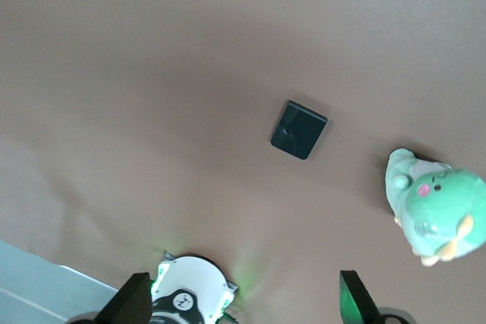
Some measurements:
How far must the arm move sideways so the gripper is aligned with the plush dinosaur? (Unit: inches)
Right: 8.8in.
How far in front of the tool tip does the plush dinosaur sit along the tool axis, ignoring sideways offset? (Unit: inches)
Around 8.5in.
